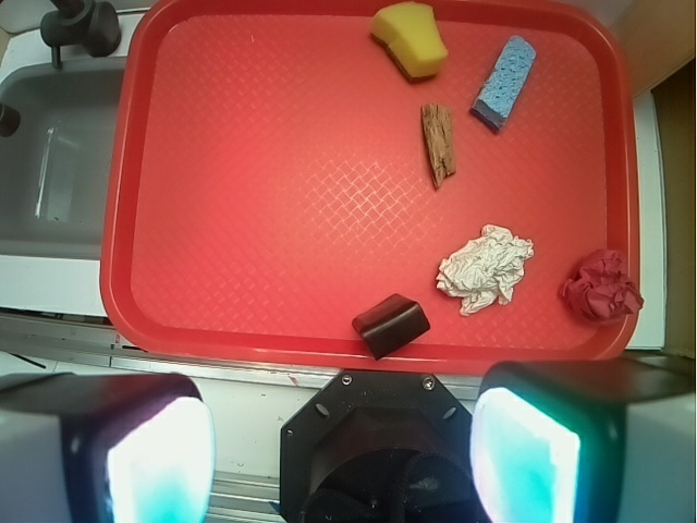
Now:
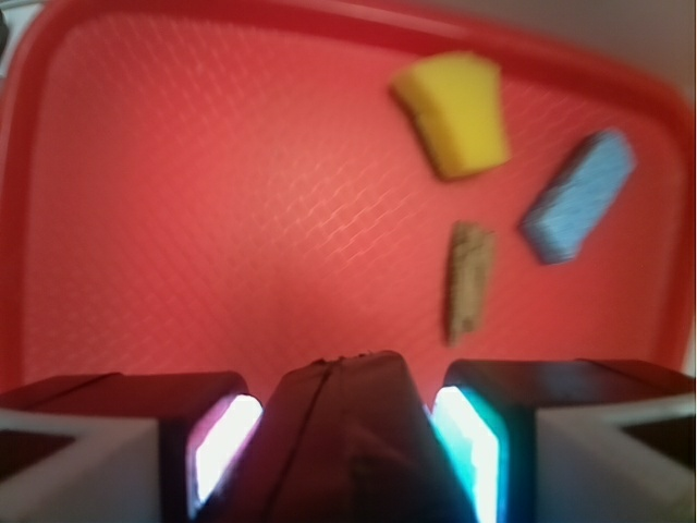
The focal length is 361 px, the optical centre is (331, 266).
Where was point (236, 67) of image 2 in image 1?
[275, 36]
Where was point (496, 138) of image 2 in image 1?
[435, 43]
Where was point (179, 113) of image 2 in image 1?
[241, 66]
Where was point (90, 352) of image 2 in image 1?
[187, 219]
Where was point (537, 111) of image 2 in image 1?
[470, 38]
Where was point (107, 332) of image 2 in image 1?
[198, 204]
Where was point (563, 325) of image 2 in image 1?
[519, 174]
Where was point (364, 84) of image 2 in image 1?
[353, 36]
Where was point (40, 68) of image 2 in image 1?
[155, 48]
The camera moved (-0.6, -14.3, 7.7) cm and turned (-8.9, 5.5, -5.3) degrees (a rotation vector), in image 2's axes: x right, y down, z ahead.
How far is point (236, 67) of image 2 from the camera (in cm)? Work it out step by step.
In image 1: (275, 36)
Lens distortion: too large to triangulate
Depth ≈ 18.4 cm
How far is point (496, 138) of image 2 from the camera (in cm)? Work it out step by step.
In image 1: (435, 43)
Lens distortion: too large to triangulate
Depth ≈ 16.6 cm
